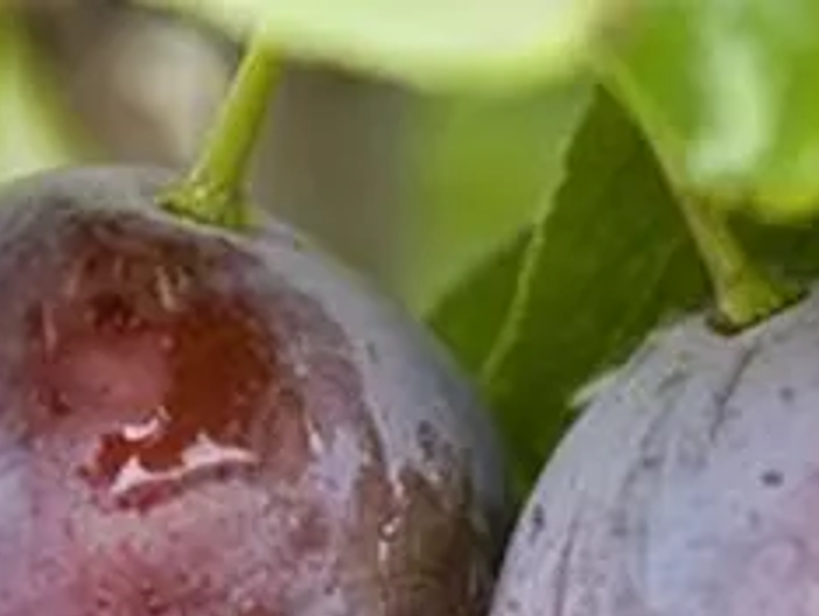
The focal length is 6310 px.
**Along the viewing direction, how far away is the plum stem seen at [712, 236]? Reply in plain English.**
The distance between the lens and the plum stem seen at [712, 236] is 11.7 inches.

